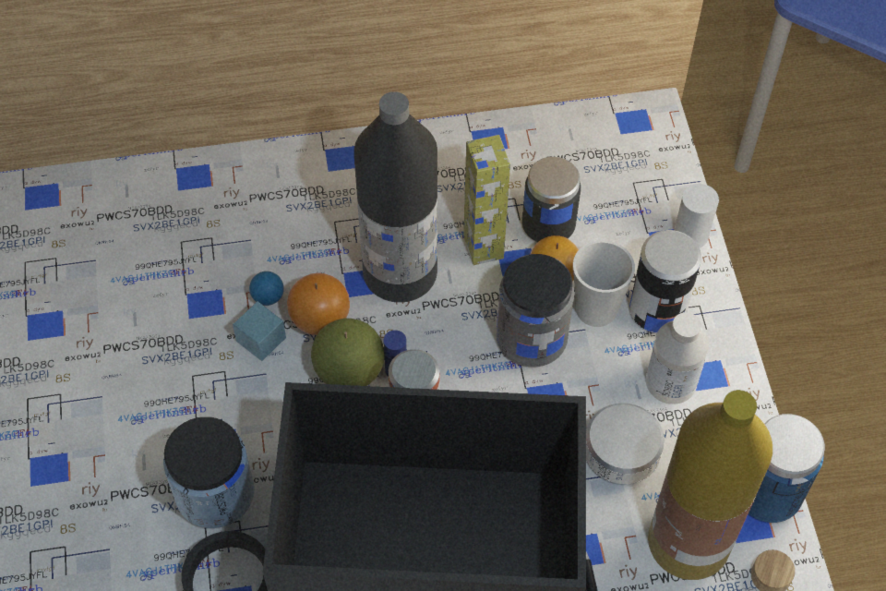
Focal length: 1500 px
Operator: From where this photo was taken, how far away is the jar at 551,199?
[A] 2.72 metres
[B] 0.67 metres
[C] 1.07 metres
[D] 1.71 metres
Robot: D
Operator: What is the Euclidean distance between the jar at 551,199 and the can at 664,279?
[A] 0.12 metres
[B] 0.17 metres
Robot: B
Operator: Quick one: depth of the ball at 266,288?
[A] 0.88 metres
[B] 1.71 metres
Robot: B
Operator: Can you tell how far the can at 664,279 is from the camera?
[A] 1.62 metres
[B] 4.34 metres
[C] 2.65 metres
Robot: A
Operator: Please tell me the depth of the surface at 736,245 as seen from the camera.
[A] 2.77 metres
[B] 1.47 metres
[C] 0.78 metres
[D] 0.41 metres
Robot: A
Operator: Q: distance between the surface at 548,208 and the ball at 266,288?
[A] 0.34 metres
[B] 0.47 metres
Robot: A
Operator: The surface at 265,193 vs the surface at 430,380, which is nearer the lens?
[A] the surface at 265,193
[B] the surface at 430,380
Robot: B
